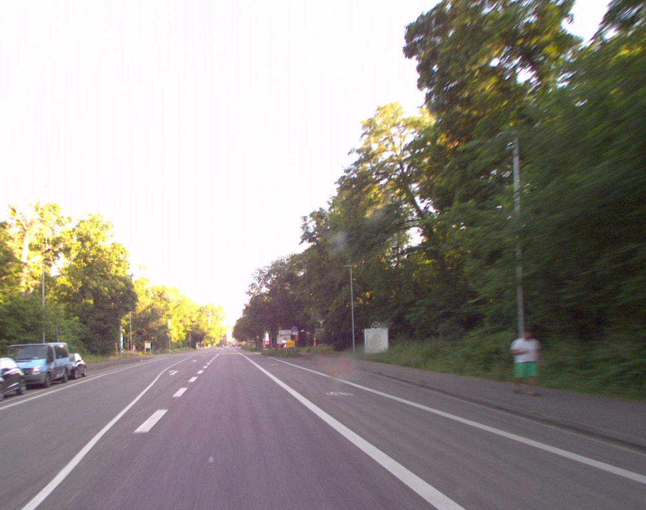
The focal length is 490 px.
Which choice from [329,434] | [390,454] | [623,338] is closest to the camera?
[390,454]

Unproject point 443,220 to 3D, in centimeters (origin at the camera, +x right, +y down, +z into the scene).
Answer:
(393, -103, 1888)

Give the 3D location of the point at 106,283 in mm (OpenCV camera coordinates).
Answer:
(-26720, 3197, 57225)

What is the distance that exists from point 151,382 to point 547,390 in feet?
45.5

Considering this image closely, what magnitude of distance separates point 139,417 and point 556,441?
7.35 meters

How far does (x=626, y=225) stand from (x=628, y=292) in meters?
1.87

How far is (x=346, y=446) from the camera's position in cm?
698

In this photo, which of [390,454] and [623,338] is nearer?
[390,454]

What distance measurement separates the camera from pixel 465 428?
9004mm

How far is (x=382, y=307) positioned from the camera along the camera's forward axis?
5108 centimetres

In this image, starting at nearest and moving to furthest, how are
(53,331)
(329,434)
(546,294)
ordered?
1. (329,434)
2. (546,294)
3. (53,331)

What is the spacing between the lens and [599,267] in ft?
51.1

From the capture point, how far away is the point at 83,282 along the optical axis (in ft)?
200

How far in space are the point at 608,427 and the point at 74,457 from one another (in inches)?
333

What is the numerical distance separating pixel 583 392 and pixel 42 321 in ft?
112

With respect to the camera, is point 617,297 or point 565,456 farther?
point 617,297

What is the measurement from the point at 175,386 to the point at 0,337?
25.1 meters

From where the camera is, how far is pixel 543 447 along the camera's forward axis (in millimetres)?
7666

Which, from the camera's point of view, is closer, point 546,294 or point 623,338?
point 623,338

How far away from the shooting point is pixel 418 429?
874 centimetres

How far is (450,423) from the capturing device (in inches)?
367

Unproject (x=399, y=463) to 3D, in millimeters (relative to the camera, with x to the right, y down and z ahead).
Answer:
(933, 2576, 6158)

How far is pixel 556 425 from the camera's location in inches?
387
